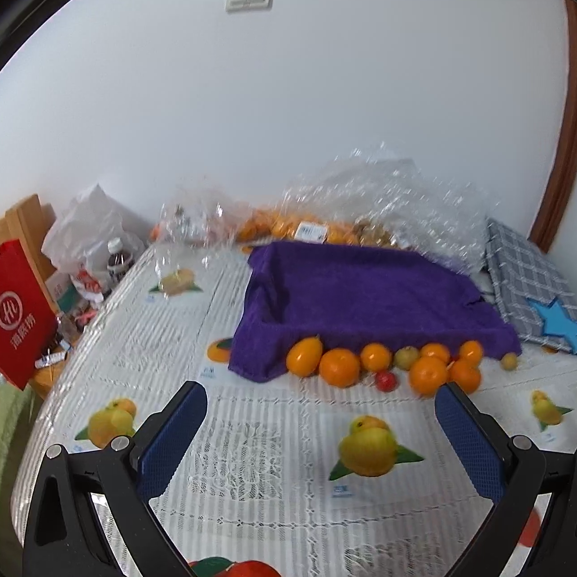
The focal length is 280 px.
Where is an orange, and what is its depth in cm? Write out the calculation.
Pixel: (339, 367)
Edges: (319, 363), (359, 372)
Apparent span = √((359 - 319)² + (372 - 363)²) = 41 px
Actual span ≈ 4.1 cm
Distance = focal length × actual span / apparent span = 280 × 4.1 / 41 = 28.0 cm
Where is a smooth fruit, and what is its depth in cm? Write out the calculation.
Pixel: (304, 355)
Edges: (296, 375), (311, 337)
Apparent span = √((311 - 296)² + (375 - 337)²) = 41 px
Actual span ≈ 4.1 cm
Distance = focal length × actual span / apparent span = 280 × 4.1 / 41 = 28.0 cm
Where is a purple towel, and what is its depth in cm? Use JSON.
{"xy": [347, 296], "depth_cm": 39.4}
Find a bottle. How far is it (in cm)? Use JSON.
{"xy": [120, 262], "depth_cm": 42.2}
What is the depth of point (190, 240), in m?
0.40
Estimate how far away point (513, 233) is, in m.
0.52
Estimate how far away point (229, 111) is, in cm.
43.8
